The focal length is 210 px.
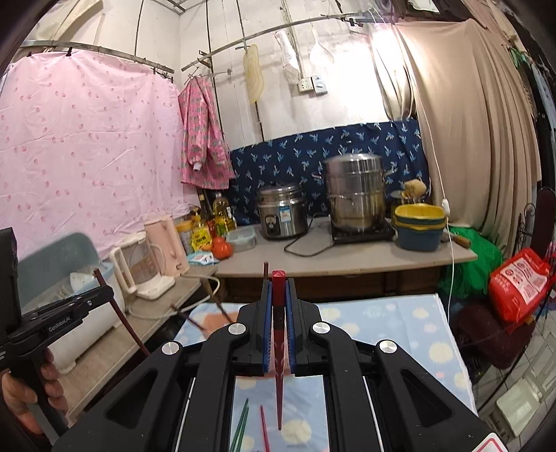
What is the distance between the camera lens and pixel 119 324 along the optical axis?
49.7cm

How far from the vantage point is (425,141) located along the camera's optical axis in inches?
33.02

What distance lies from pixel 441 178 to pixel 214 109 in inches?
53.07

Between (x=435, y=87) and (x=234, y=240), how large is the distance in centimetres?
131.2

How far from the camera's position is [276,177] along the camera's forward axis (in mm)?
1266

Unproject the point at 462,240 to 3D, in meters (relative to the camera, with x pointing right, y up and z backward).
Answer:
(0.744, -0.028, -0.643)

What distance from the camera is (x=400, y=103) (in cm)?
91.3

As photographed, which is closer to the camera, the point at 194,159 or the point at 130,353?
the point at 130,353

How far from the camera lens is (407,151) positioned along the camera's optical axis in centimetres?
95.0

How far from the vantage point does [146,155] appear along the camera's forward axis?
92.8 centimetres

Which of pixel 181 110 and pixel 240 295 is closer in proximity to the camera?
pixel 240 295

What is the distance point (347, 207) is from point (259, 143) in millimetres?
692

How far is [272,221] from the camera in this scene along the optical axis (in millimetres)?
1041

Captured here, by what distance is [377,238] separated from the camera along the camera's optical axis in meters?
0.857

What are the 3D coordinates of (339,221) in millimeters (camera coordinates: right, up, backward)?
(261, 55, -919)

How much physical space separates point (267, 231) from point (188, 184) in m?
0.550
